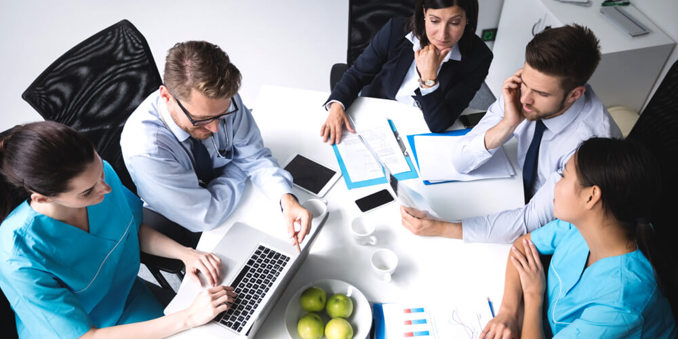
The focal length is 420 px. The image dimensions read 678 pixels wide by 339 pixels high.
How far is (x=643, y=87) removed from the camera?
8.37ft

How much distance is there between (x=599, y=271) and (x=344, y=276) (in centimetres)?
73

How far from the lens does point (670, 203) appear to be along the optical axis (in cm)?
146

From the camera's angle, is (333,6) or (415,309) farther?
(333,6)

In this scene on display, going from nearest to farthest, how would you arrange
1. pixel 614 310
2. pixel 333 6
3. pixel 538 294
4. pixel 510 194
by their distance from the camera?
pixel 614 310, pixel 538 294, pixel 510 194, pixel 333 6

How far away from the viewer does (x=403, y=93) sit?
2.09 metres

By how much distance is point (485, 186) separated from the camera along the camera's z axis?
64.6 inches

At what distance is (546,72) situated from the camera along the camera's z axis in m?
1.47

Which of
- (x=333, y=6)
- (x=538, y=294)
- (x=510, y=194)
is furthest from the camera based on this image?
(x=333, y=6)

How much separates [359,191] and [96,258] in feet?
2.93

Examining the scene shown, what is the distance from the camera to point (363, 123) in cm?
187

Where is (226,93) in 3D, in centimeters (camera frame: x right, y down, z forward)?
(-35, -24, 131)

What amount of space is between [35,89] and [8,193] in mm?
398

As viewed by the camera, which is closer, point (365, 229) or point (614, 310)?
point (614, 310)

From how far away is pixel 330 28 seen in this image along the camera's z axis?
10.1ft

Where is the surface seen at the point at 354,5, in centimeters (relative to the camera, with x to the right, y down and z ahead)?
(8, -82, 209)

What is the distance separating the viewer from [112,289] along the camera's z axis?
4.62 ft

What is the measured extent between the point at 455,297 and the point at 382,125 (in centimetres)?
83

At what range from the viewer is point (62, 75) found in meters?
1.42

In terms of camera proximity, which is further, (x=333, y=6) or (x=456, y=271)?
(x=333, y=6)

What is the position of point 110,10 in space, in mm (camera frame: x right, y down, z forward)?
(-1471, -1025, 2705)

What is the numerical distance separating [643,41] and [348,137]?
1.91 m

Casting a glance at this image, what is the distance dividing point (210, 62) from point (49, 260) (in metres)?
0.71
